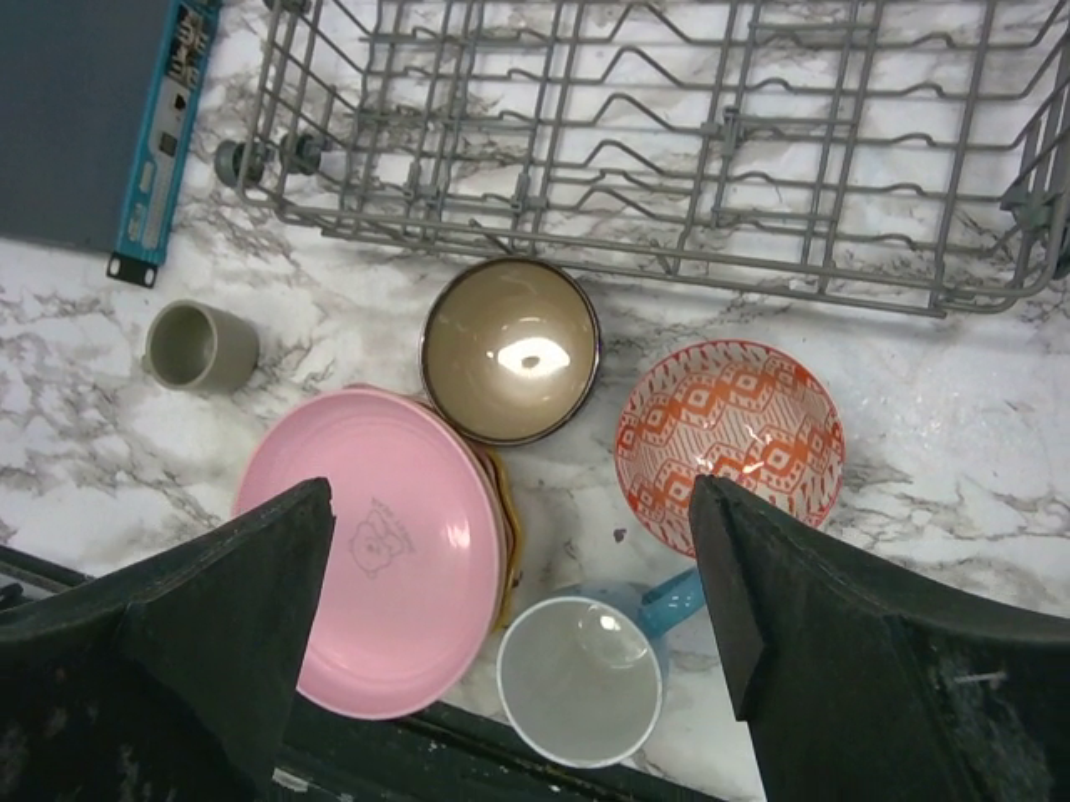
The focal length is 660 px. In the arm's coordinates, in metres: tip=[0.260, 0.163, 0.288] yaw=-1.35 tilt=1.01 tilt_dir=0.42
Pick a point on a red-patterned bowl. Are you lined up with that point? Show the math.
Red-patterned bowl: at (726, 408)
Where the gripper would land if lowered vertically: (665, 481)
Offset right in the image ~ 0.037 m
Offset up in the image ~ 0.042 m
Image right, in the arm's axes = (cos(yaw), sin(yaw)) = (cos(-1.35), sin(-1.35)) = (0.219, -0.976)
Image up, in the arm's axes = (-sin(yaw), cos(yaw)) = (0.976, 0.219)
Move = offset right * image right + offset up * image up = 0.037 * (0.219, -0.976) + 0.042 * (0.976, 0.219) = (0.049, -0.027) m
Target = tip + move = (0.260, 0.163) + (0.049, -0.027) = (0.309, 0.136) m
Length of the move = sqrt(0.049**2 + (-0.027)**2) = 0.056 m
Lined up (within 0.02 m)? 0.056 >= 0.02, so no
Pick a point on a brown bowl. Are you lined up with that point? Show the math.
Brown bowl: at (510, 350)
Where the gripper would land if lowered vertically: (665, 481)
Offset right in the image ~ -0.098 m
Offset up in the image ~ 0.087 m
Image right, in the arm's axes = (cos(yaw), sin(yaw)) = (cos(-1.35), sin(-1.35)) = (0.219, -0.976)
Image up, in the arm's axes = (-sin(yaw), cos(yaw)) = (0.976, 0.219)
Move = offset right * image right + offset up * image up = -0.098 * (0.219, -0.976) + 0.087 * (0.976, 0.219) = (0.063, 0.115) m
Target = tip + move = (0.260, 0.163) + (0.063, 0.115) = (0.323, 0.278) m
Length of the move = sqrt(0.063**2 + 0.115**2) = 0.131 m
Lined up (within 0.02 m)? 0.131 >= 0.02, so no
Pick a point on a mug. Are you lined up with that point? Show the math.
Mug: at (580, 659)
Where the gripper would land if lowered vertically: (665, 481)
Offset right in the image ~ -0.052 m
Offset up in the image ~ -0.105 m
Image right, in the arm's axes = (cos(yaw), sin(yaw)) = (cos(-1.35), sin(-1.35)) = (0.219, -0.976)
Image up, in the arm's axes = (-sin(yaw), cos(yaw)) = (0.976, 0.219)
Move = offset right * image right + offset up * image up = -0.052 * (0.219, -0.976) + (-0.105) * (0.976, 0.219) = (-0.114, 0.028) m
Target = tip + move = (0.260, 0.163) + (-0.114, 0.028) = (0.146, 0.191) m
Length of the move = sqrt((-0.114)**2 + 0.028**2) = 0.117 m
Lined up (within 0.02 m)? 0.117 >= 0.02, so no
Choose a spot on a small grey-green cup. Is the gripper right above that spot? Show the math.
Small grey-green cup: at (184, 363)
Where the gripper would land if lowered vertically: (665, 481)
Offset right in the image ~ -0.356 m
Offset up in the image ~ 0.093 m
Image right, in the arm's axes = (cos(yaw), sin(yaw)) = (cos(-1.35), sin(-1.35)) = (0.219, -0.976)
Image up, in the arm's axes = (-sin(yaw), cos(yaw)) = (0.976, 0.219)
Move = offset right * image right + offset up * image up = -0.356 * (0.219, -0.976) + 0.093 * (0.976, 0.219) = (0.013, 0.368) m
Target = tip + move = (0.260, 0.163) + (0.013, 0.368) = (0.273, 0.531) m
Length of the move = sqrt(0.013**2 + 0.368**2) = 0.368 m
Lined up (within 0.02 m)? 0.368 >= 0.02, so no
